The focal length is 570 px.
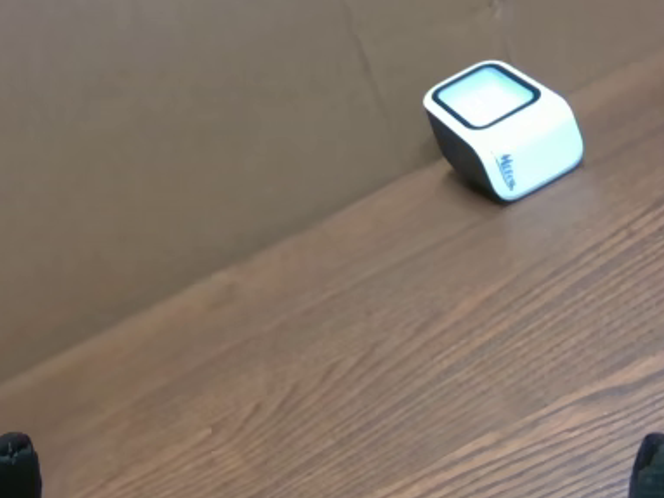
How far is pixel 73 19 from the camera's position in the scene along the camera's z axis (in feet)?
1.750

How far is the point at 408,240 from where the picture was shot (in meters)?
0.510

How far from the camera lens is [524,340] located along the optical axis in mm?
344

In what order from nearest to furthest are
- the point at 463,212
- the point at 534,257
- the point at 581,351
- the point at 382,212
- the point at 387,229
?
the point at 581,351, the point at 534,257, the point at 463,212, the point at 387,229, the point at 382,212

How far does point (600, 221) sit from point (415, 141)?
0.260 m

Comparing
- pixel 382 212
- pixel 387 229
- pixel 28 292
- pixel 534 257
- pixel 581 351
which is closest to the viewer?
pixel 581 351

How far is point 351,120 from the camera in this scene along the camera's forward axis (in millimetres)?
612

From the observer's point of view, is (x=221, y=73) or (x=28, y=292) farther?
(x=28, y=292)

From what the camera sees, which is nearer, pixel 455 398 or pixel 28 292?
pixel 455 398

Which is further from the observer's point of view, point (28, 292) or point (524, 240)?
point (28, 292)

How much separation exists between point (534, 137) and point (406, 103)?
179mm

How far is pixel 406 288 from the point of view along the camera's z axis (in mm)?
446

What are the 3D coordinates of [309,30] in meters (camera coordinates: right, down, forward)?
(-0.023, -0.219, 0.572)

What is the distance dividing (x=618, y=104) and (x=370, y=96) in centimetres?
24.7

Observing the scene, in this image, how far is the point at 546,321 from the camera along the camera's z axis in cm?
35.0

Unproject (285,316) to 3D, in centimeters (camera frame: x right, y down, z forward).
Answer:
(-4.1, 5.9, 48.8)

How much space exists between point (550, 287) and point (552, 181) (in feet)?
0.487

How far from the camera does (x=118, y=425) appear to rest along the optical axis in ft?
1.498

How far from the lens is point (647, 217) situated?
15.52 inches

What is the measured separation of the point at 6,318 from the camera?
2.089 ft

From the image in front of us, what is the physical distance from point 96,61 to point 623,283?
0.501 meters

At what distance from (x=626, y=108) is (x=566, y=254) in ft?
0.785

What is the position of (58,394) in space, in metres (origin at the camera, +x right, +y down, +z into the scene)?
(-0.271, 0.144, 0.548)
